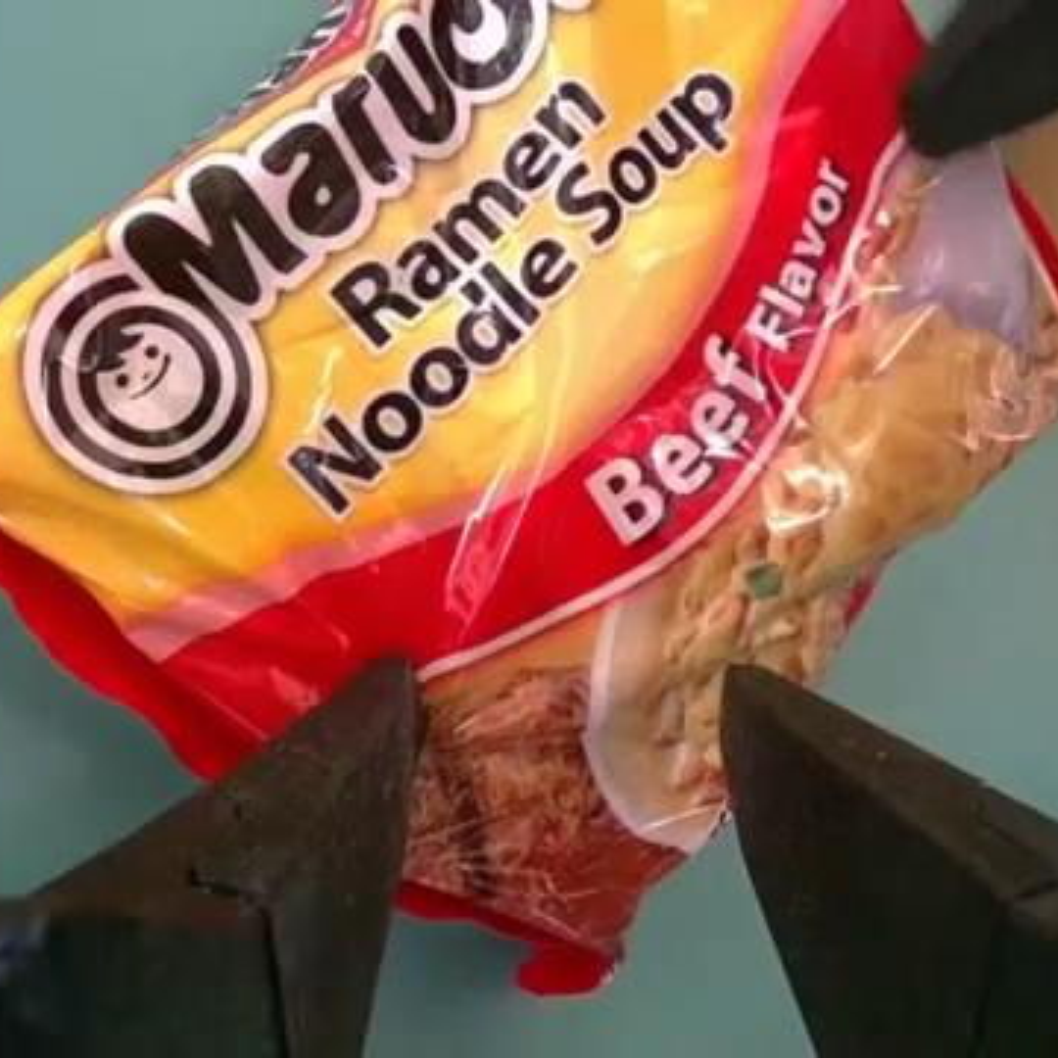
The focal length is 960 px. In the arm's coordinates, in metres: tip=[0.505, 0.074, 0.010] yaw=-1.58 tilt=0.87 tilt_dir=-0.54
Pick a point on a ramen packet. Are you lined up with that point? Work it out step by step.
Ramen packet: at (504, 386)
Going straight down, the gripper lands at: (568, 706)
Error right in the image ≈ -0.019 m
Error up in the image ≈ 0.027 m
Image right, in the arm's axes = (cos(yaw), sin(yaw)) = (cos(-1.58), sin(-1.58)) = (-0.009, -1.000)
Image up, in the arm's axes = (-sin(yaw), cos(yaw)) = (1.000, -0.009)
Move = error right × image right + error up × image up = -0.019 × (-0.009, -1.000) + 0.027 × (1.000, -0.009) = (0.027, 0.019) m
Target = tip + move = (0.505, 0.074) + (0.027, 0.019) = (0.532, 0.093) m
Length of the move = √(0.027² + 0.019²) = 0.033 m
Lined up (within 0.02 m)? 0.033 ≥ 0.02, so no
